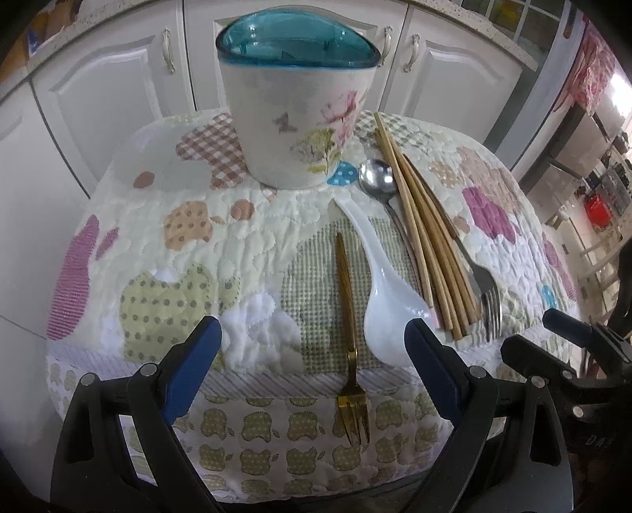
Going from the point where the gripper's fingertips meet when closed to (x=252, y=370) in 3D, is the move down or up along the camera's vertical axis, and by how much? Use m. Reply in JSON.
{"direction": "down", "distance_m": 0.031}

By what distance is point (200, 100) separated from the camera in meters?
0.413

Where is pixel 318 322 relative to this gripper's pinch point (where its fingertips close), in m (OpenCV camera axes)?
(0.004, 0.005, 0.018)

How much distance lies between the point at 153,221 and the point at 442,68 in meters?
0.670

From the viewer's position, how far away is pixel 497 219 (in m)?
0.221

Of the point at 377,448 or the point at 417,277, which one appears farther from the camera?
the point at 417,277

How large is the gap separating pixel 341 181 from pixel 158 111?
19.45 inches

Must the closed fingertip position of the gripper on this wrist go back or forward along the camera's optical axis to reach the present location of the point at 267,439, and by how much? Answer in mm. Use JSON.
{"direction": "back", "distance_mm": 23}

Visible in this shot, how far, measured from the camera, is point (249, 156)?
182mm

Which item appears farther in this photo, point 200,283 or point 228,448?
point 200,283

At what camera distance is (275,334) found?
14.1cm

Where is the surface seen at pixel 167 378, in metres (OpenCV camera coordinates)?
(-0.049, 0.041, 0.065)

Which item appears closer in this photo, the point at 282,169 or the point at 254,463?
the point at 254,463

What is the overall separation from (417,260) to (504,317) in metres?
0.103

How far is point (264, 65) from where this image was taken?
0.102 metres

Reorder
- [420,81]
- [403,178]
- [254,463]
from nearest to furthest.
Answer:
[254,463]
[403,178]
[420,81]

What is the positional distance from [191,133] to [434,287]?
301 mm

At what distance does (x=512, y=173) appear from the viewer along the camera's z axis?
60.0cm

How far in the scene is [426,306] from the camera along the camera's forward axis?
156mm

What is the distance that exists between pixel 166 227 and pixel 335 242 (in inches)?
5.36

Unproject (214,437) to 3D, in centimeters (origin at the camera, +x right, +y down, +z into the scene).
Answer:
(-5.6, 10.3, 10.4)

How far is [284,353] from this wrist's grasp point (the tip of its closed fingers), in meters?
0.028

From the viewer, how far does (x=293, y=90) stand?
4.55 inches

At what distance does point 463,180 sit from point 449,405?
273 millimetres

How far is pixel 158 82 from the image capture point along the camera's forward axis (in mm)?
334

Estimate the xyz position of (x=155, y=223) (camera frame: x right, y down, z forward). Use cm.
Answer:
(-13.1, -2.9, 17.2)

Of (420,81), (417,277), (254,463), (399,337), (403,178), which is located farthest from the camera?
(420,81)
